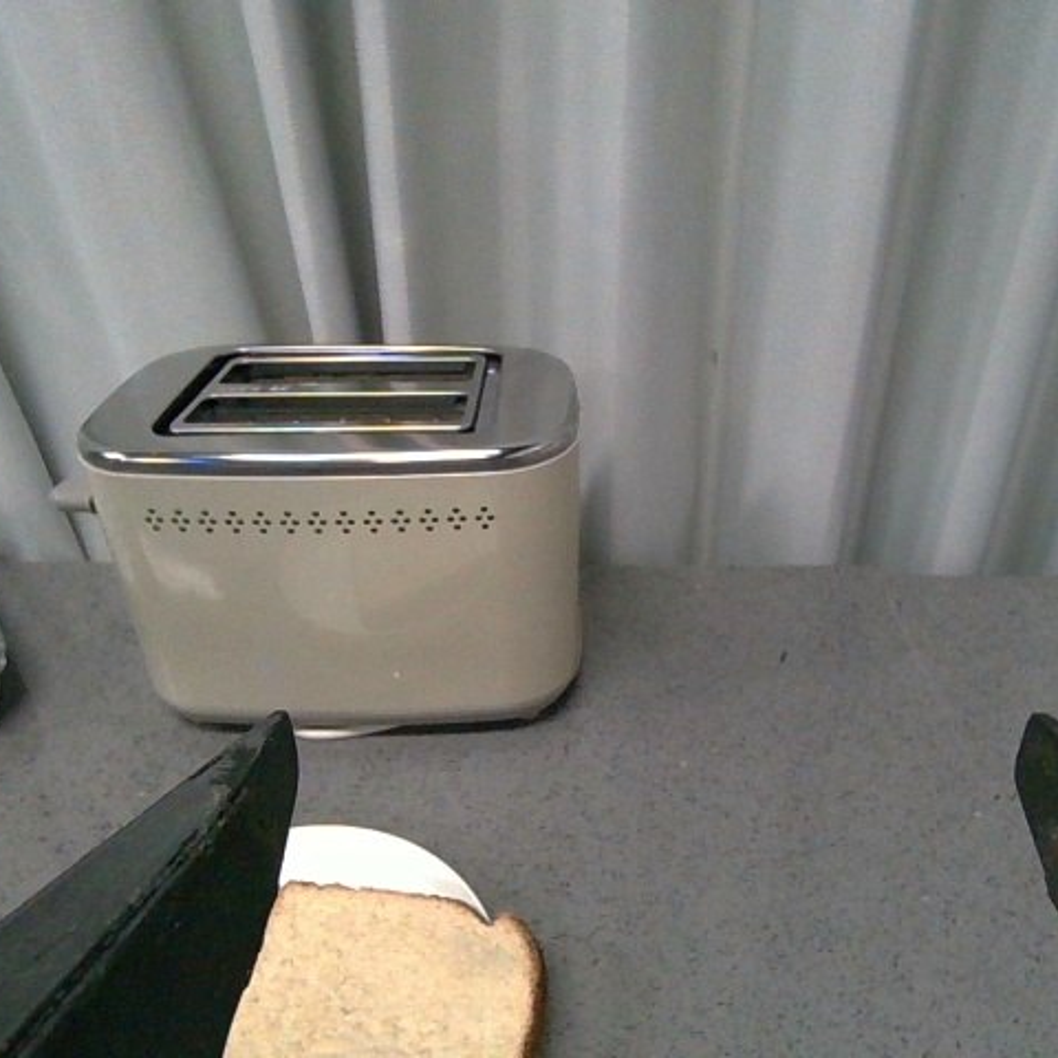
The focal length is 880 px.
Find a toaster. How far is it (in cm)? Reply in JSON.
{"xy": [342, 523], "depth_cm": 42.0}
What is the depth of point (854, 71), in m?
0.494
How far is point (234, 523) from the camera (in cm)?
42.0
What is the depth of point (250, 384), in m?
0.473
